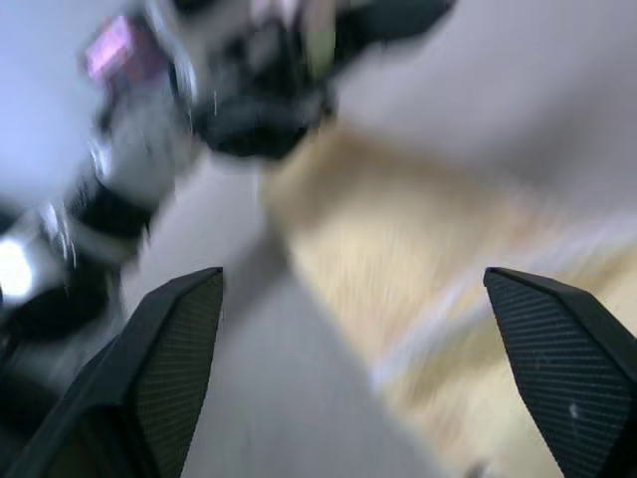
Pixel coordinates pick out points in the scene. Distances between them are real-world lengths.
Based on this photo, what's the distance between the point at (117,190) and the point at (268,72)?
around 13.2 centimeters
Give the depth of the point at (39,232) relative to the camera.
around 27.0 centimeters
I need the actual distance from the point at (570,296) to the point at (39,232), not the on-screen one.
around 30.9 centimeters
